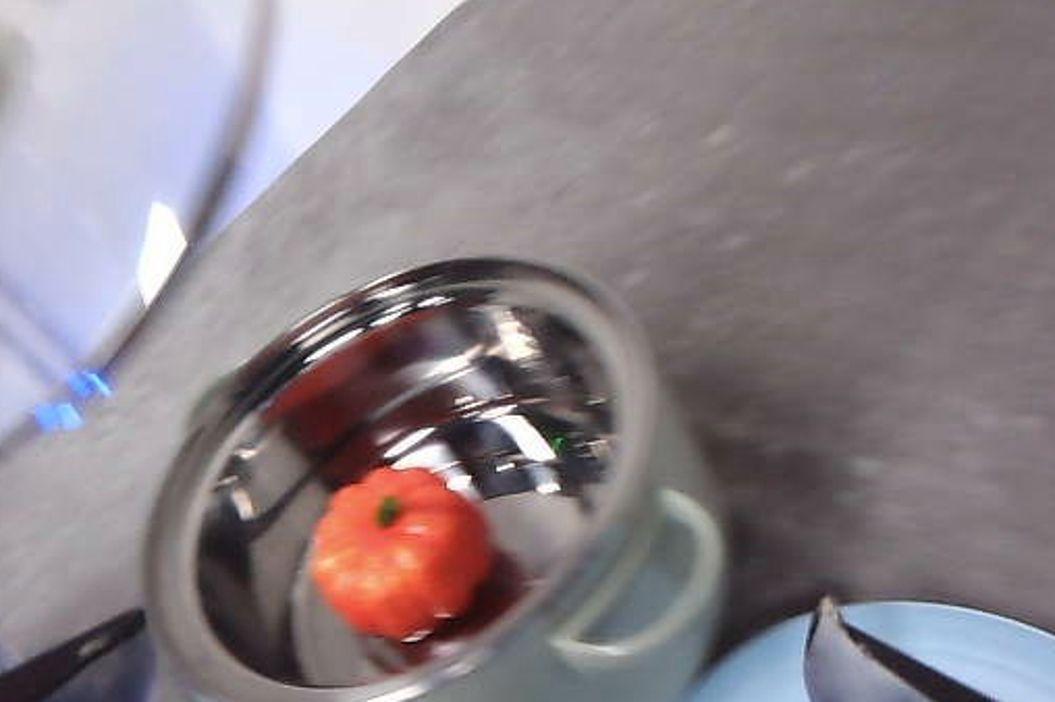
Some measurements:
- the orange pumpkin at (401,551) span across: 8.0 centimeters
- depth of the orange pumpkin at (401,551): 39.5 centimeters
